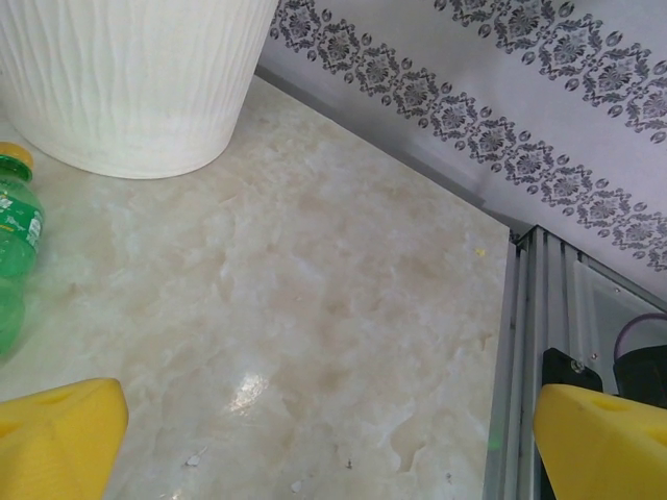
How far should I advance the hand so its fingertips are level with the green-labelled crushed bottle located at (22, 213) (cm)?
18.5
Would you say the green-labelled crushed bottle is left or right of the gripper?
left
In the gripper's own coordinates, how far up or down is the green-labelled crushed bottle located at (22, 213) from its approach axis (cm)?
2.3 down
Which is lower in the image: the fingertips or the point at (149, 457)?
the point at (149, 457)
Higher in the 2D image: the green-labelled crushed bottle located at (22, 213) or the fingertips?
the green-labelled crushed bottle located at (22, 213)
